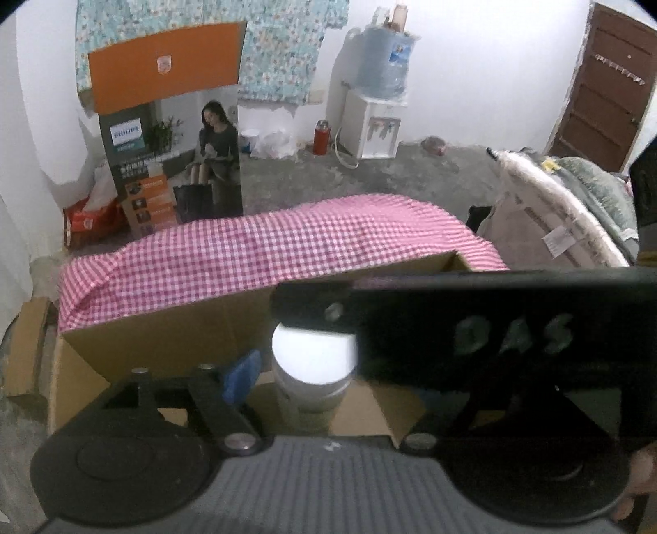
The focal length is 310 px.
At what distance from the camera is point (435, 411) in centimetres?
7.2

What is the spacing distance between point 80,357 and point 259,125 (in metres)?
1.55

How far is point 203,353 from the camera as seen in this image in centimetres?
21.1

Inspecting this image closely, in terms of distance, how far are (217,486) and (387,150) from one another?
1.72m

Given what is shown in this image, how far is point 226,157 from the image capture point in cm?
91.2

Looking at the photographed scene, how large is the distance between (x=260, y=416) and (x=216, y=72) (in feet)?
2.87

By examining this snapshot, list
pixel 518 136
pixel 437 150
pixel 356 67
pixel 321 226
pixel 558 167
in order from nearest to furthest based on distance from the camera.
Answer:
pixel 321 226
pixel 558 167
pixel 356 67
pixel 437 150
pixel 518 136

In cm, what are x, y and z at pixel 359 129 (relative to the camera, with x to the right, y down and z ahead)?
(13.4, -76.6, 142.9)

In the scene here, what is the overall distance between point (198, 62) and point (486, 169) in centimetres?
179.2

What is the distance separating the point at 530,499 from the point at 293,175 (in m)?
1.44

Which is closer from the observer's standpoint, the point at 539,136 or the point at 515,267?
the point at 515,267

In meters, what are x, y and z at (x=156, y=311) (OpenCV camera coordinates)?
(-0.109, 0.020, 0.166)

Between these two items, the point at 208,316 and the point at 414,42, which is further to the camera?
the point at 414,42

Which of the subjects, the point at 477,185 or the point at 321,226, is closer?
the point at 321,226

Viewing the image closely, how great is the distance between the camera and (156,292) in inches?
11.79

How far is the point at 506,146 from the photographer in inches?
78.46

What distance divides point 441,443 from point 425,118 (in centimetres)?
198.8

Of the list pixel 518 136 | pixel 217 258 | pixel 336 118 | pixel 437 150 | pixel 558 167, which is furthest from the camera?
pixel 518 136

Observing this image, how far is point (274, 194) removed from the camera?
1.25 m

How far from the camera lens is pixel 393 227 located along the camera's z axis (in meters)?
0.42

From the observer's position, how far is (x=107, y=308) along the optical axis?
0.27 m

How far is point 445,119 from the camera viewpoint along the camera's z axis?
1700 millimetres

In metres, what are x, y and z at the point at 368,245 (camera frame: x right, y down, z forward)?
(0.046, -0.044, 0.388)
